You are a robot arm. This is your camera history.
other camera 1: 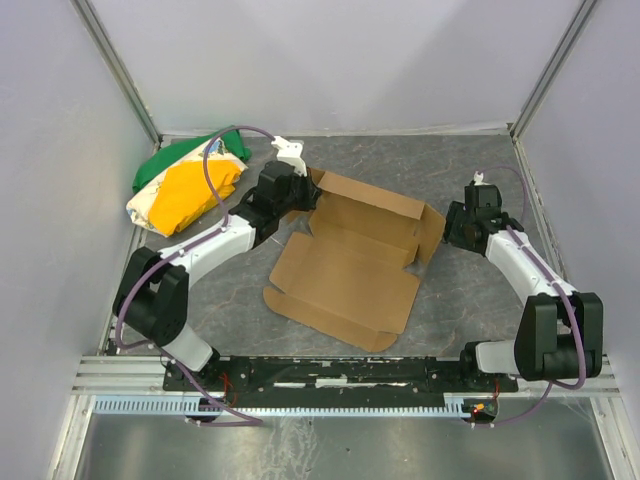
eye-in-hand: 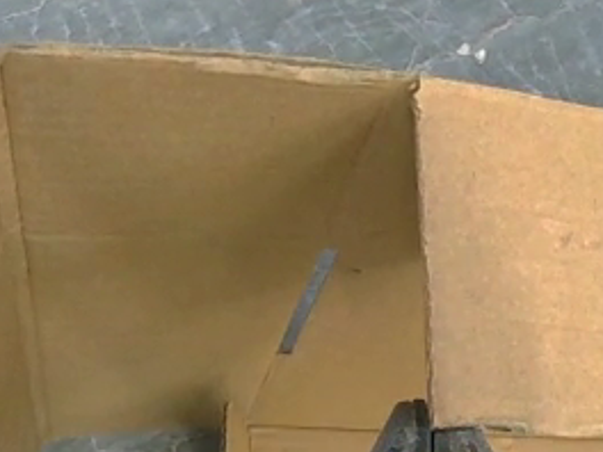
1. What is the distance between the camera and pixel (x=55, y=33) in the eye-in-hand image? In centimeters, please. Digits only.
33.0
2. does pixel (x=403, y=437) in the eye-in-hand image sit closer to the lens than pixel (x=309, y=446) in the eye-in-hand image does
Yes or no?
Yes.
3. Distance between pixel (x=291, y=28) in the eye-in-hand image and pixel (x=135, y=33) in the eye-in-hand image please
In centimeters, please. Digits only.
5.7
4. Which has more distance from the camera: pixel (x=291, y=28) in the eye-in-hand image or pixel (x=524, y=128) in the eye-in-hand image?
pixel (x=291, y=28) in the eye-in-hand image
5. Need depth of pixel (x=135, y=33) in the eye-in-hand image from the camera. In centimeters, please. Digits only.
33.6
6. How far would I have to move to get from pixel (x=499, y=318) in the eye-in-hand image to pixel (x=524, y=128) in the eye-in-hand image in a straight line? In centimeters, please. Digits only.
3.7
